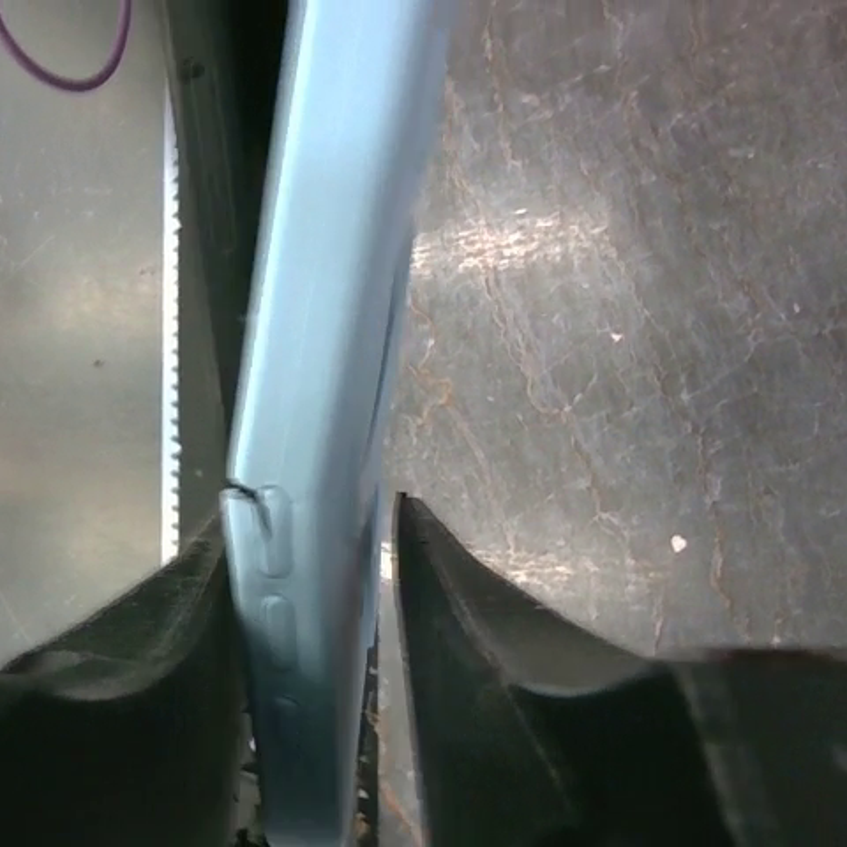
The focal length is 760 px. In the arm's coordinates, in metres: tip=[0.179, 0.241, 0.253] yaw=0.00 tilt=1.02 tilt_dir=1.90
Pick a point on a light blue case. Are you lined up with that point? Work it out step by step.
Light blue case: pixel (367, 44)
Spot straight below the gripper: (566, 483)
Offset right in the image ≈ 0.042 m (as if seen from straight overhead; perspective puts the point's pixel left of the landing spot)
Offset up in the image ≈ 0.049 m
Image right, in the arm's axes = (cos(yaw), sin(yaw)) = (cos(0.00), sin(0.00)) = (1.000, 0.000)
Image up, in the arm's axes = (-sin(yaw), cos(yaw)) = (0.000, 1.000)
Move = offset right × image right + offset up × image up = 0.042 × (1.000, 0.000) + 0.049 × (0.000, 1.000) = (0.042, 0.049) m
Goal = tip + move = (0.179, 0.241) + (0.042, 0.049) = (0.221, 0.290) m
Length of the move = √(0.042² + 0.049²) = 0.065 m
Lined up (within 0.02 m)? 0.065 ≥ 0.02, so no
